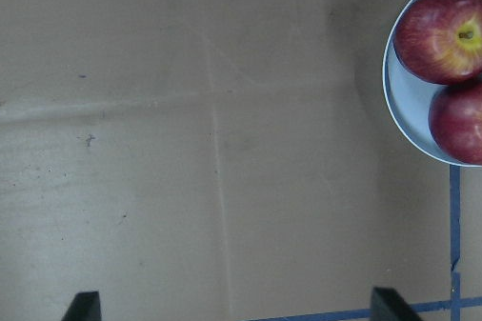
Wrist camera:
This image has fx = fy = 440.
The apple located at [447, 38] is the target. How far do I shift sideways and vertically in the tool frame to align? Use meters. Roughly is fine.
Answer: right by 0.18 meters; up by 0.12 meters
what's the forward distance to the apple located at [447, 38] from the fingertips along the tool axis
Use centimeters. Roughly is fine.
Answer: 20 centimeters
